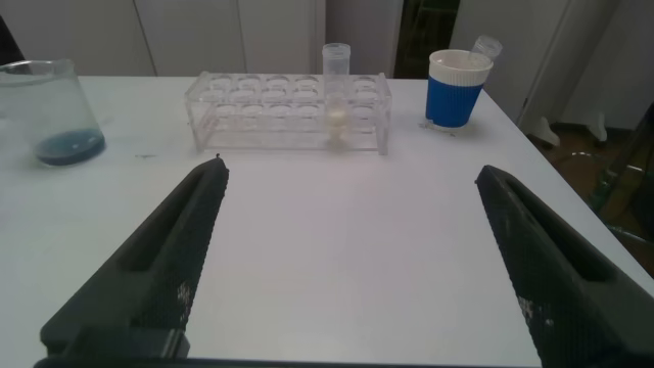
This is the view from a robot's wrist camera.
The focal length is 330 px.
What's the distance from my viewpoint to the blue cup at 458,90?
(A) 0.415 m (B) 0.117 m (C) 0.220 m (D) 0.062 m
(A)
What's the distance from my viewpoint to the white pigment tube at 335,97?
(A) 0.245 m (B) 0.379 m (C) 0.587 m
(B)
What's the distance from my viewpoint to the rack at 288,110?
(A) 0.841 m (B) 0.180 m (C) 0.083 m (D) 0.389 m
(D)
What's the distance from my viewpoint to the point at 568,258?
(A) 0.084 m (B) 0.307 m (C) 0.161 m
(A)
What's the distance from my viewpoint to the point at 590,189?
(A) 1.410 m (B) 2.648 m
(A)
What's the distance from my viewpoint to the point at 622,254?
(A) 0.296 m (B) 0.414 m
(A)
